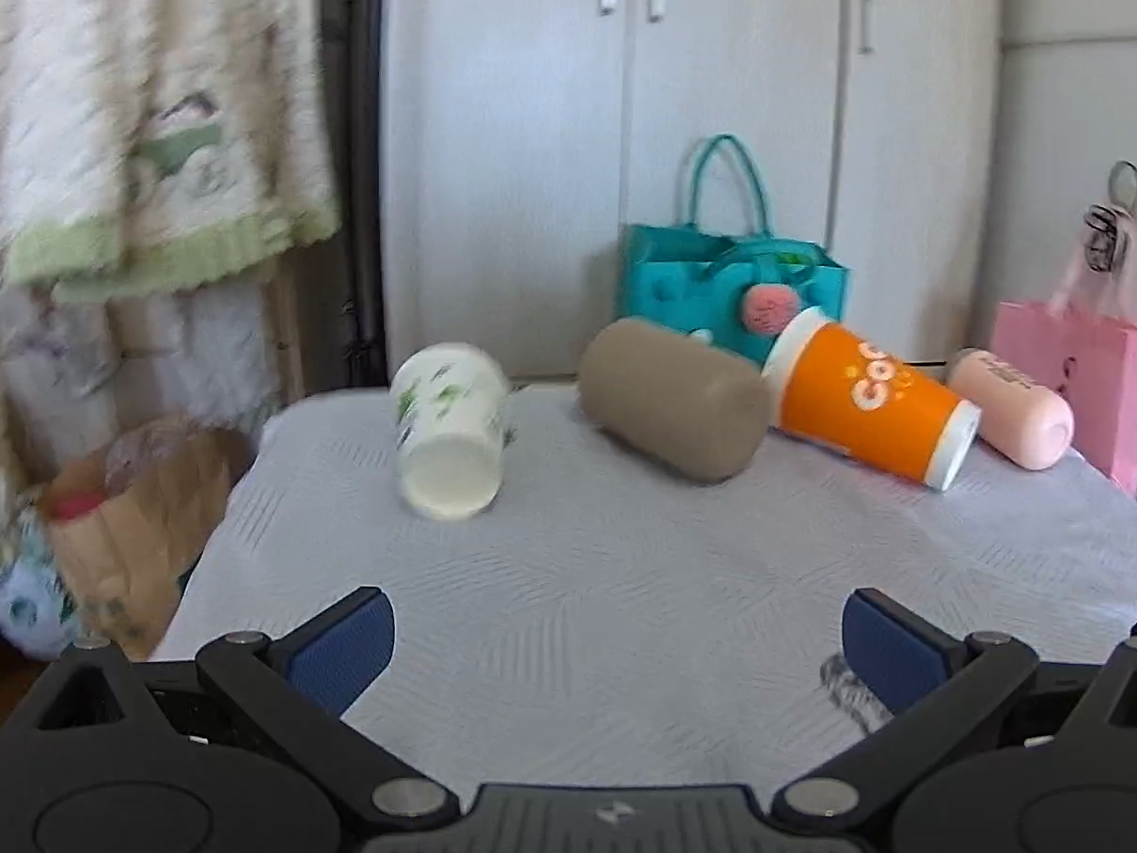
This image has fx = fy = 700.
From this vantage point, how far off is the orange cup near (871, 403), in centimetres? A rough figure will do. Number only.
41
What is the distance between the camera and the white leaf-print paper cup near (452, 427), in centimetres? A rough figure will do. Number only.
34
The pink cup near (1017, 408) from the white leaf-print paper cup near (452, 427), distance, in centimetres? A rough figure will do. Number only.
39
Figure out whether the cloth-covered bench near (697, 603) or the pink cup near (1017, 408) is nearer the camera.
cloth-covered bench
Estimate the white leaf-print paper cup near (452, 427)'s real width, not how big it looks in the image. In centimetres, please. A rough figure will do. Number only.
6
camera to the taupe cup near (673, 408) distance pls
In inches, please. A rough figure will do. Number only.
15
